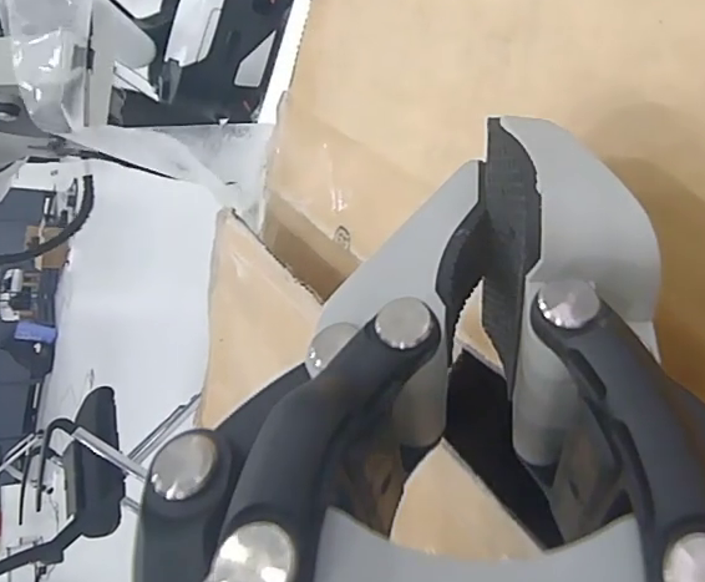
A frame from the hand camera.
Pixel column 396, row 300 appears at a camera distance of 9.0 cm.
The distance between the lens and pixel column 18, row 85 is 29.1 cm.
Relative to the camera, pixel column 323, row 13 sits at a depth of 19.7 cm.
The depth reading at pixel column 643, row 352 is 7.5 cm.
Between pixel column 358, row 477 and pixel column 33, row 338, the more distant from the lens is pixel column 33, row 338.
